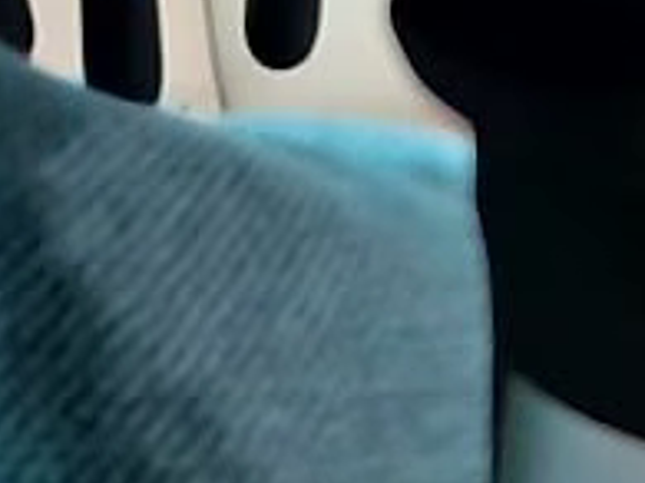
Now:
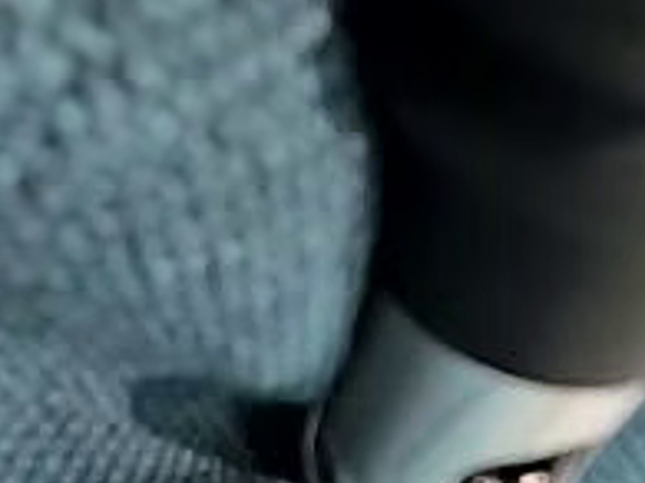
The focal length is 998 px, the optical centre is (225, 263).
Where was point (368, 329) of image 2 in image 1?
moved
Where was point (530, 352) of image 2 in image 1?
on the gripper
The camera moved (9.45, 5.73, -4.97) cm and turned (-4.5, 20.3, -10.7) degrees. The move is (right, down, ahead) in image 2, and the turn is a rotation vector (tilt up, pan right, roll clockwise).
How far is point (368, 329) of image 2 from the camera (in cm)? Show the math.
Same point in image 1: it moved, so can't triangulate
Depth ≈ 8.0 cm
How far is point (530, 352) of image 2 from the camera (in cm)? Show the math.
Same point in image 1: it moves with the camera, so can't triangulate
Depth ≈ 7.5 cm
